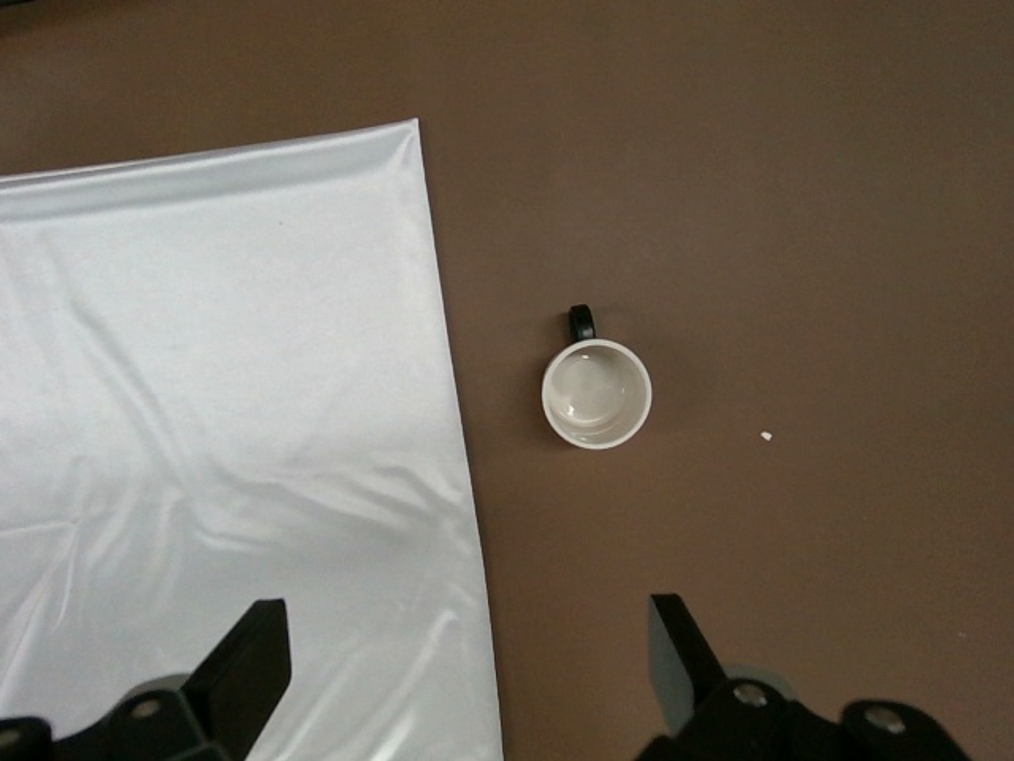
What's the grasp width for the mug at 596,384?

104 mm

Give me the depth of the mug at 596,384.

609 mm

